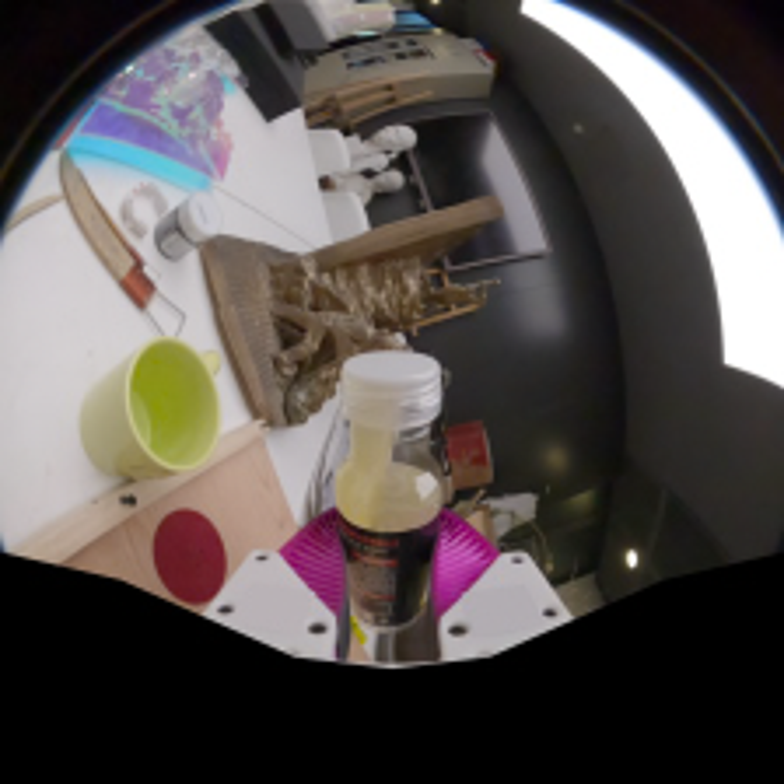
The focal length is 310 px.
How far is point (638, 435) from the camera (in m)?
2.131
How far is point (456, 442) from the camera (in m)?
2.062
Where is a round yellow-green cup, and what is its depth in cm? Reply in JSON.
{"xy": [155, 414], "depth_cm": 17.8}
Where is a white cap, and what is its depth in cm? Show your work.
Pixel: (386, 390)
Edge pixels: (341, 390), (439, 390)
Size in the image = 439 - 341 = 98 px
True size ~ 3.2 cm
Depth = focal length * true size / size in the image = 310 * 3.2 / 98 = 10.1 cm
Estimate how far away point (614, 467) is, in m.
2.480
